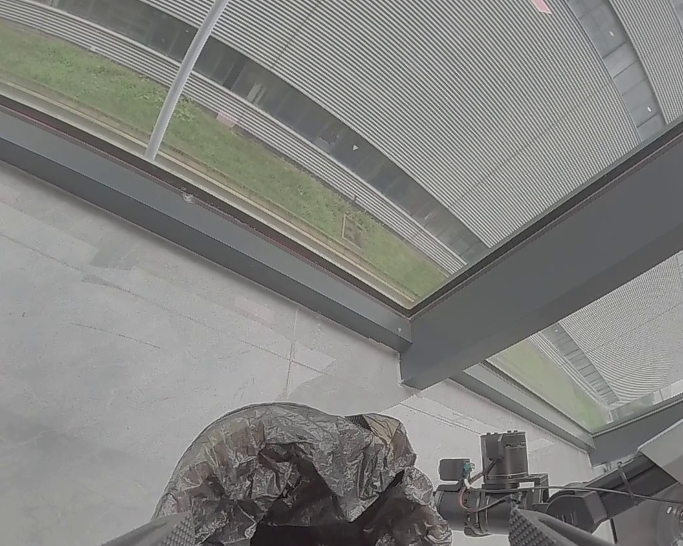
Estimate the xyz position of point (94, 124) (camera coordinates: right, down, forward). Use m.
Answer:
(-0.393, -0.260, 0.467)

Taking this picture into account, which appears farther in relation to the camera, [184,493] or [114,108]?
[114,108]

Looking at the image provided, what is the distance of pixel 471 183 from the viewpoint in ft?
1.812

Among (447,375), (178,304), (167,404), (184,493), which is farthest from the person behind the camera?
(447,375)

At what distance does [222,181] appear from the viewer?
1.822 feet

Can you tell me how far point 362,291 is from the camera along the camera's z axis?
27.53 inches

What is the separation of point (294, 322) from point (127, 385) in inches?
11.92

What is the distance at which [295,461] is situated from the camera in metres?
0.193

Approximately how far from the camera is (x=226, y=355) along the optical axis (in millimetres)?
466

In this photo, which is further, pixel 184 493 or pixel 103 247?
pixel 103 247

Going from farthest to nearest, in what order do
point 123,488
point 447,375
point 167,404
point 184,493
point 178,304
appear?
point 447,375 > point 178,304 > point 167,404 > point 123,488 > point 184,493

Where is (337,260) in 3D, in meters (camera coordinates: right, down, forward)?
(-0.007, -0.025, 0.669)

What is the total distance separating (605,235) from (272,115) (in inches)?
21.37

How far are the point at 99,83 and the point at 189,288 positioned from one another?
352mm

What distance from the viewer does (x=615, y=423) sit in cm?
124.6

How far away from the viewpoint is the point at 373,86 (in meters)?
0.458

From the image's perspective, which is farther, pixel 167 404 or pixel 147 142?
pixel 147 142

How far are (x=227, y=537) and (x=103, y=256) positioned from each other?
1.415 feet

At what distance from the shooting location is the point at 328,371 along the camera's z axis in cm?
57.2

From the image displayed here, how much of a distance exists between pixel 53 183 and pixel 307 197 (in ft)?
1.361

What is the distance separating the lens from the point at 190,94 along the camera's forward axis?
0.456 meters

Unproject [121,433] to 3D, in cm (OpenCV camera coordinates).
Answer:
(-25.5, 17.1, 31.1)

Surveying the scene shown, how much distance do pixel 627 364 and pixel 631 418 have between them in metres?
0.592
